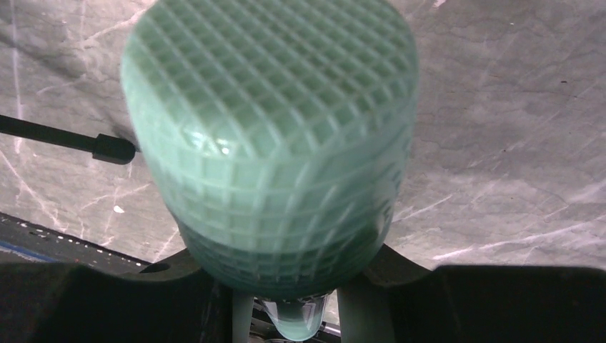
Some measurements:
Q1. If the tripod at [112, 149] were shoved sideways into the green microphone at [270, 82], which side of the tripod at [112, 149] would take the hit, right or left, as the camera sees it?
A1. Right

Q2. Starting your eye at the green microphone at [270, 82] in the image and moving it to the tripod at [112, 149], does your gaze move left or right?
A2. Left

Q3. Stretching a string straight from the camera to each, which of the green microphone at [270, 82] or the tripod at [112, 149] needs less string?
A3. The green microphone

